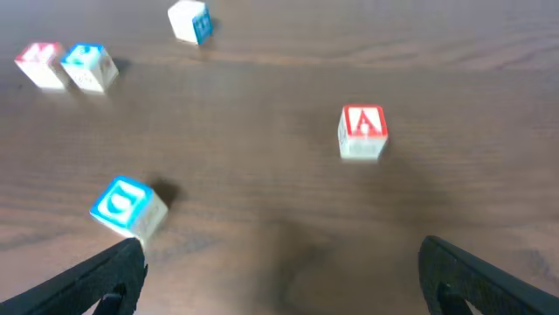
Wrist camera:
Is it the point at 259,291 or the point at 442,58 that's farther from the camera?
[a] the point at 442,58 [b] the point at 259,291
a

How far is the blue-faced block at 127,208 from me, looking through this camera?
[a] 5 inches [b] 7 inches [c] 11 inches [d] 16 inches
b

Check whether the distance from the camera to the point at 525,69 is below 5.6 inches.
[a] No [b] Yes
a

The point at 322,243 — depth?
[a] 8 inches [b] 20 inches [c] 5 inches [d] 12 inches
a

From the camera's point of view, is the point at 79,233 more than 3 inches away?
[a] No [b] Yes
b

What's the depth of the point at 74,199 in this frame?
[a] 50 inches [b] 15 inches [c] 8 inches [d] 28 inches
c

